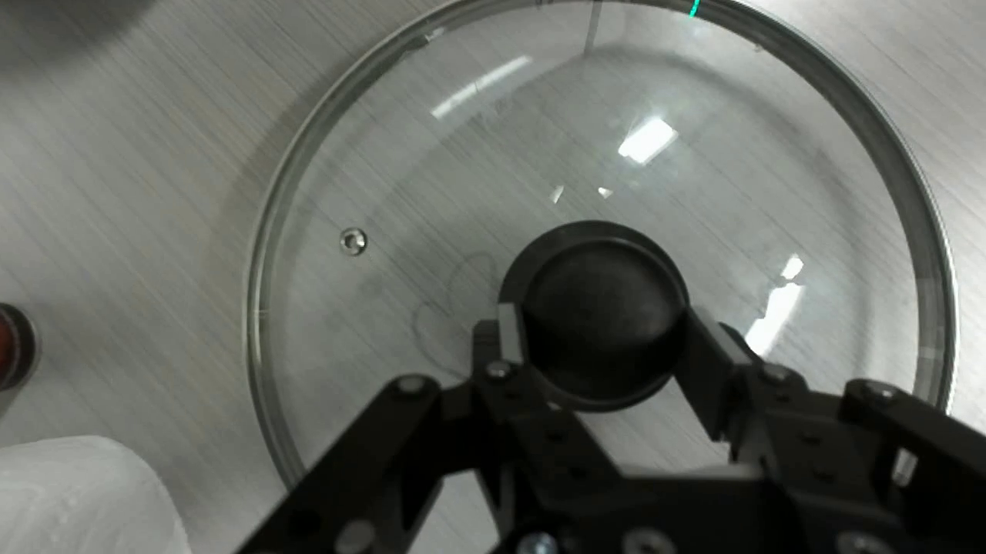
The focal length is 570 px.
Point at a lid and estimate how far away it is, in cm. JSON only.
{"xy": [532, 116], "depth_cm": 22.7}
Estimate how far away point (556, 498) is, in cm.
8.4
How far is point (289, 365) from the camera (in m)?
0.234
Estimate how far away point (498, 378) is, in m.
0.123
